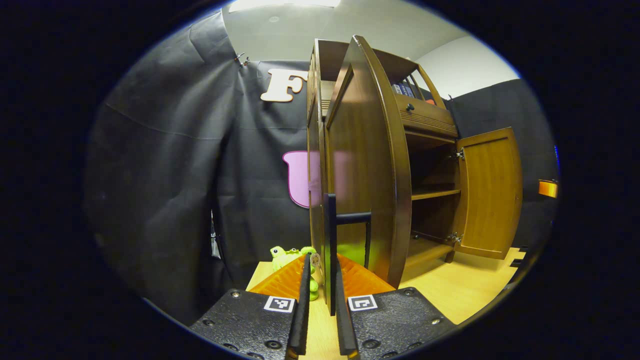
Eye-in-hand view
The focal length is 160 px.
range to the spot at pixel (259, 137) ... 27.7in
distance between the spot at pixel (275, 143) and the spot at pixel (233, 108) ... 11.2in
viewer distance to the spot at pixel (419, 147) ... 21.9in
camera depth of the spot at pixel (309, 223) ... 29.3in
